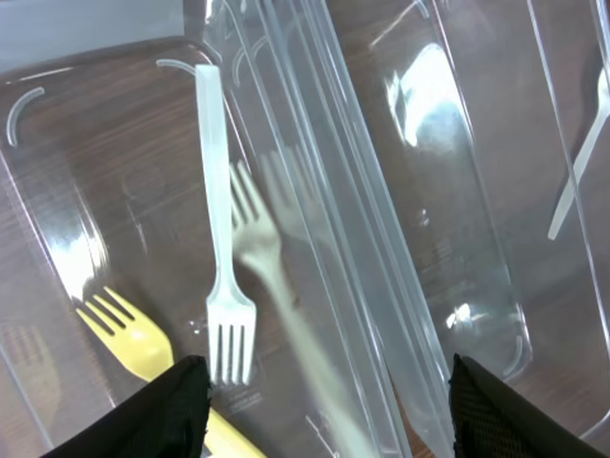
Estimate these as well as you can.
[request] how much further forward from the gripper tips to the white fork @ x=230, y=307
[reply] 4.8in
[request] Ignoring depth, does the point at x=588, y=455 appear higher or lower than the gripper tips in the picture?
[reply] Lower
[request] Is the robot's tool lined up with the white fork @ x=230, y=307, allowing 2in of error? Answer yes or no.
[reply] No
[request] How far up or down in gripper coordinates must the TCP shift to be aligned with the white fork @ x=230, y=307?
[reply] 2.8in down
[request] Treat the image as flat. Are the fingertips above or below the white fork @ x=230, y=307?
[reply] Below
